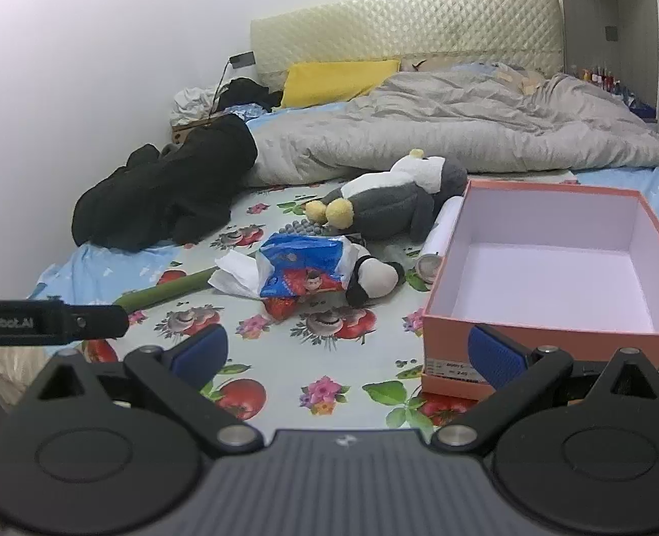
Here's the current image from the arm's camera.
Please tell me the depth of the spot at (x=438, y=12) as seen from the camera. Give it in centimetres. Number only. 161.8
The spot at (x=406, y=419) and the spot at (x=483, y=92): how much farther off is the second one? Give it in centimetres. Number only. 65.0
Does the spot at (x=148, y=283) fall at a range of less than 200 centimetres from the camera? Write 1 for yes and 0 for no. 1
distance camera the spot at (x=218, y=57)
Give it in centimetres. Number only. 207.2
Could you estimate how far the spot at (x=75, y=391) is from the camera? Give it in centimetres. Number only. 7.2
What is the distance between the camera and the spot at (x=466, y=283)? Give it in centimetres. Number only. 54.9
